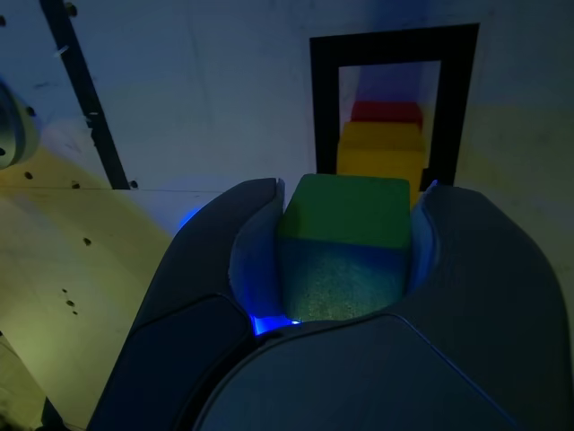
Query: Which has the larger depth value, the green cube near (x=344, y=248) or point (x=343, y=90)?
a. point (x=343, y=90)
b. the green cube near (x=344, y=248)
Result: a
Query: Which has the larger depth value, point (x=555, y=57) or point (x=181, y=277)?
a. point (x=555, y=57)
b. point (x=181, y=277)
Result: a
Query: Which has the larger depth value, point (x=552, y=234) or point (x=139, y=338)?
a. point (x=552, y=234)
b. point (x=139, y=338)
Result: a
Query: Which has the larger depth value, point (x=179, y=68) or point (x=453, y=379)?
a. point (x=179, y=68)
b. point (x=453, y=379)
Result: a
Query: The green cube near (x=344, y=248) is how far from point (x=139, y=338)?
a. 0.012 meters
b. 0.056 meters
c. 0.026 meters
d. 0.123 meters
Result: b
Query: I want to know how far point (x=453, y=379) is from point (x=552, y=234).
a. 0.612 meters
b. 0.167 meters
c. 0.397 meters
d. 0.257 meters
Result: d
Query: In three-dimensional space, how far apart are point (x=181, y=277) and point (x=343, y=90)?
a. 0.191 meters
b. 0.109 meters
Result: a
